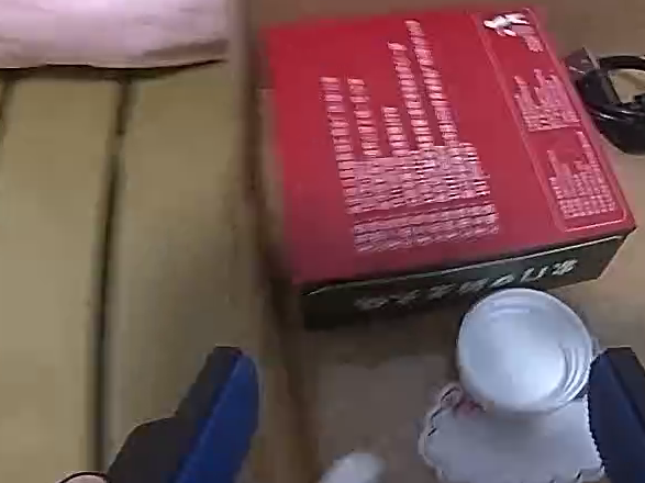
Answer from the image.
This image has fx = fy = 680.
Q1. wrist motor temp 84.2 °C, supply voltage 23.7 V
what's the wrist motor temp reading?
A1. The wrist motor is at 84.2 °C.

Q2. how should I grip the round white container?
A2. gently, by its sides

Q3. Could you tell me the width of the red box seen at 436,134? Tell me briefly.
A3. The red box seen at 436,134 has a width of 4.0in.

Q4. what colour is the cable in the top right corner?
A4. The cable is black.

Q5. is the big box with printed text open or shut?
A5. shut

